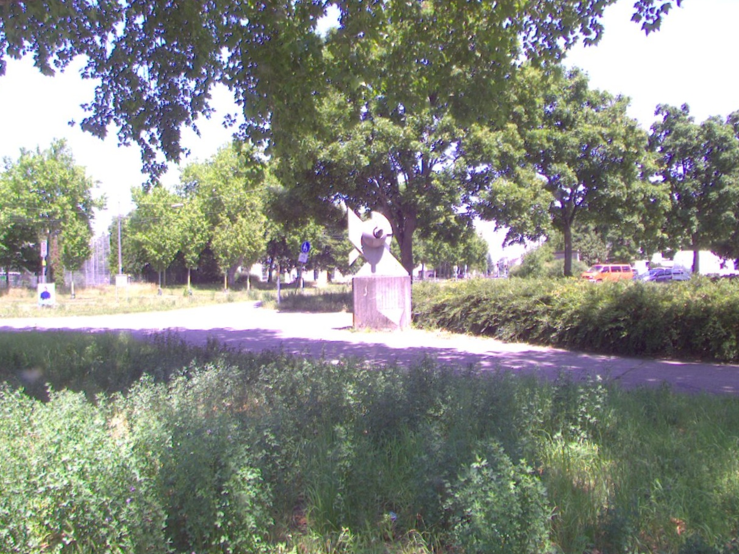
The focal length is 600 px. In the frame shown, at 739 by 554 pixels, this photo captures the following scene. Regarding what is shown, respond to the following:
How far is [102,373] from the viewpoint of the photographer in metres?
7.86

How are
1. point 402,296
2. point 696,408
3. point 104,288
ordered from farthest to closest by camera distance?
point 104,288 > point 402,296 > point 696,408

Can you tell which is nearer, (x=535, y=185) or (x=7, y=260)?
(x=535, y=185)

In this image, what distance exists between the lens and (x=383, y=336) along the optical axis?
1516 centimetres

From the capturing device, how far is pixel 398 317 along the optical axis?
15845mm

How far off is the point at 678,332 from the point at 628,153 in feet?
62.8

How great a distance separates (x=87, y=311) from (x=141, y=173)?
44.9 feet

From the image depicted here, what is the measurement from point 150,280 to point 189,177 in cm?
1341

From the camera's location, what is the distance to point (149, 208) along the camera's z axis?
62624 mm

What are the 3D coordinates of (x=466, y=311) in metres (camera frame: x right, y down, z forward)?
(2.39, 0.84, 15.07)

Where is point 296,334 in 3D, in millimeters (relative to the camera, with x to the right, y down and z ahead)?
(-2012, 1498, 16075)

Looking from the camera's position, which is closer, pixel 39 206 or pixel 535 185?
pixel 535 185

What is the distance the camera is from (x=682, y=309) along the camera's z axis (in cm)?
1028

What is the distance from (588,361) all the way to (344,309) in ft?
50.5

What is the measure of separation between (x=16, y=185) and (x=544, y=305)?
52951mm

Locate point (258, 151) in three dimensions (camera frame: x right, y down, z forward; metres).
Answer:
(-1.62, -1.75, 8.62)

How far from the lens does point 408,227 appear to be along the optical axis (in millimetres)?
26467

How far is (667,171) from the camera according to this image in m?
34.0

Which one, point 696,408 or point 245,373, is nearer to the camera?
point 696,408

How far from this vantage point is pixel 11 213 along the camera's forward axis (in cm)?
5213

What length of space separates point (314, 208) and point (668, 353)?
626 inches

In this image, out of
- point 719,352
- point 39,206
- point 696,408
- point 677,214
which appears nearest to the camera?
point 696,408

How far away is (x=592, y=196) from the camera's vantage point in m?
28.1
